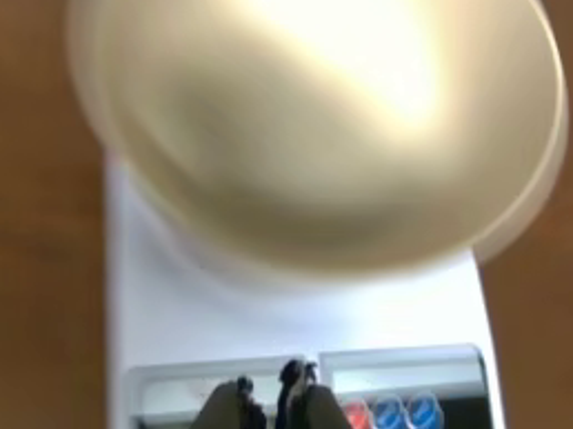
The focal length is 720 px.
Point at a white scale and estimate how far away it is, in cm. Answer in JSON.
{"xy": [205, 330], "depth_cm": 27.7}
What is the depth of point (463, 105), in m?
0.289
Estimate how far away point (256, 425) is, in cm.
8.5
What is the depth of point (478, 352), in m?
0.296
